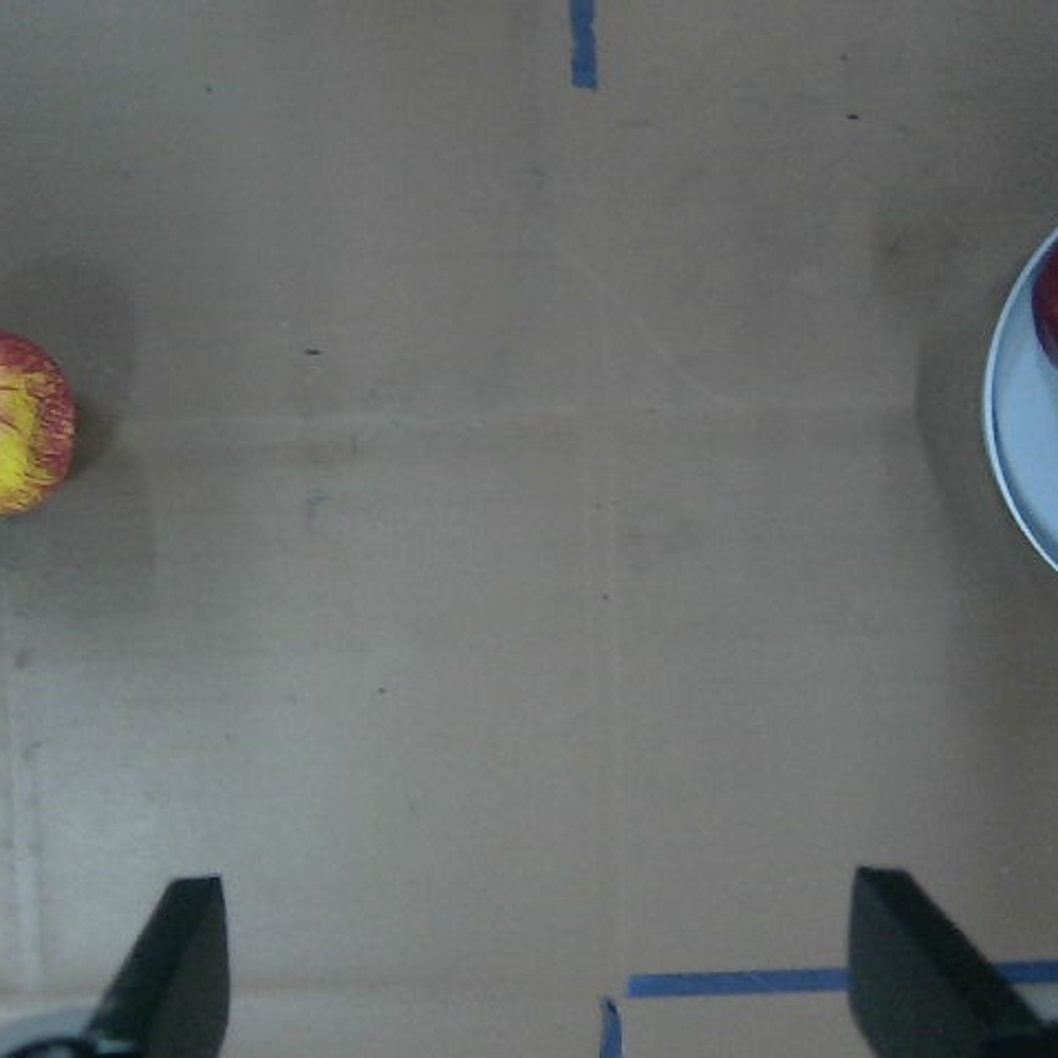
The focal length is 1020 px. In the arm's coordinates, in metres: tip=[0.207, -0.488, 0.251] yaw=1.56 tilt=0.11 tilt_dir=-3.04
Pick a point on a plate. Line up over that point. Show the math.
Plate: at (1048, 417)
Going straight down, the gripper lands at: (497, 681)
Error right in the image ~ 0.224 m
Error up in the image ~ 0.104 m
Image right, in the arm's axes = (cos(yaw), sin(yaw)) = (cos(1.56), sin(1.56)) = (0.011, 1.000)
Image up, in the arm's axes = (-sin(yaw), cos(yaw)) = (-1.000, 0.011)
Move = error right * image right + error up * image up = 0.224 * (0.011, 1.000) + 0.104 * (-1.000, 0.011) = (-0.102, 0.225) m
Goal = tip + move = (0.207, -0.488) + (-0.102, 0.225) = (0.105, -0.263) m
Length of the move = sqrt((-0.102)**2 + 0.225**2) = 0.247 m
Lined up before moving (within 0.02 m)? 0.247 >= 0.02, so no
